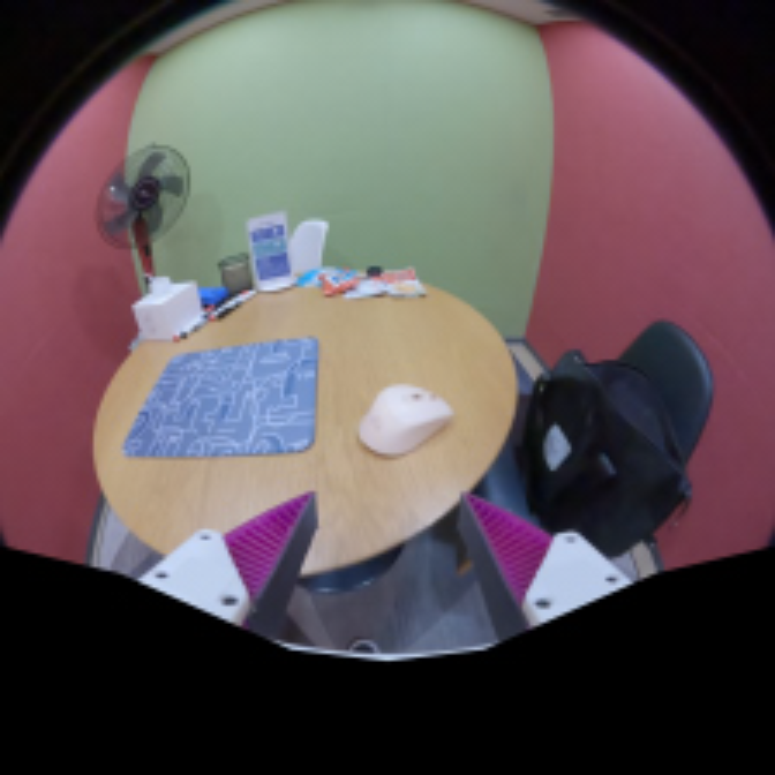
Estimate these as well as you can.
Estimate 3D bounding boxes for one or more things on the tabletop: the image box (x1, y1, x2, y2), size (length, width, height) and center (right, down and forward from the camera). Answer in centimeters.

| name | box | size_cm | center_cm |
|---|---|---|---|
| white computer mouse | [360, 384, 453, 457] | [10.0, 5.5, 5.1] | [2.0, 3.8, 33.5] |

